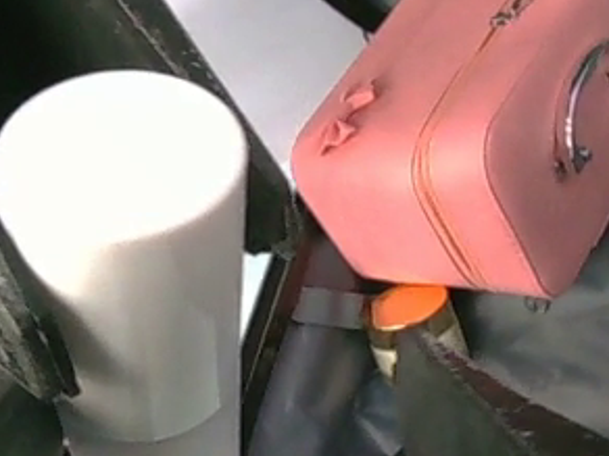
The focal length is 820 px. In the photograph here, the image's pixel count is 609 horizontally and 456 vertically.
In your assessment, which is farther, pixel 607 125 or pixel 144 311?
pixel 607 125

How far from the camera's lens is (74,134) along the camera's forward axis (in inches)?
3.87

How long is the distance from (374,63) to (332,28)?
24.7 centimetres

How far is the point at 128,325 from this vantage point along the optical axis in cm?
9.9

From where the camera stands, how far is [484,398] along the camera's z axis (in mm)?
107

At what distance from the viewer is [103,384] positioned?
10.9 cm

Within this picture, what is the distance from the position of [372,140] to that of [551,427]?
36.6cm

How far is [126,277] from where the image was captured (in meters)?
0.093

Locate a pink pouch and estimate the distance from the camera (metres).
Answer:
[480, 142], 0.403 metres

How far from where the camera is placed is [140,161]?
0.315ft

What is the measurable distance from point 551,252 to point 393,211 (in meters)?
0.087

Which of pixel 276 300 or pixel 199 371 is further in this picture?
pixel 276 300

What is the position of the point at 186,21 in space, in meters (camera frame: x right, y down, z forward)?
(-0.104, -0.180, 0.712)

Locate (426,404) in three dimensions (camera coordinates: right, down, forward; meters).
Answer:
(0.019, 0.028, 0.130)

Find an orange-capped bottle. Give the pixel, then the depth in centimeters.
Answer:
[407,305], 50.4 centimeters

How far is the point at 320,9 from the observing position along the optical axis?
73.7 centimetres

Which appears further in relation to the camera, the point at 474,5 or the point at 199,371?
the point at 474,5

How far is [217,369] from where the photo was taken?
0.116 meters

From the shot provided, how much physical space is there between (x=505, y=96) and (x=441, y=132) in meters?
0.036
